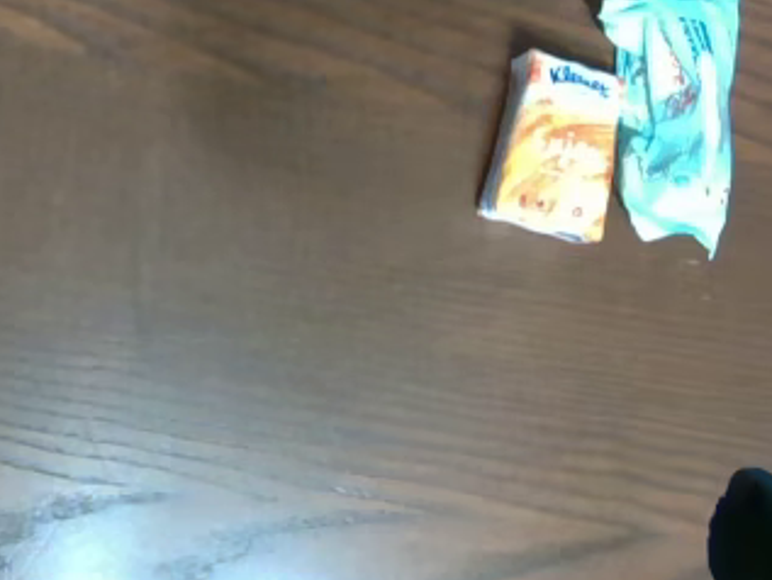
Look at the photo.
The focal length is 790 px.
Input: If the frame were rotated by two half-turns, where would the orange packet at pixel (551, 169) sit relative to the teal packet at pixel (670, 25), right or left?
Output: left
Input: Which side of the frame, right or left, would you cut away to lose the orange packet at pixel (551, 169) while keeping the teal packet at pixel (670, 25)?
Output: left
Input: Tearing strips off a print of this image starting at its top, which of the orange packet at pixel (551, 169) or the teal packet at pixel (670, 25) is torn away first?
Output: the teal packet
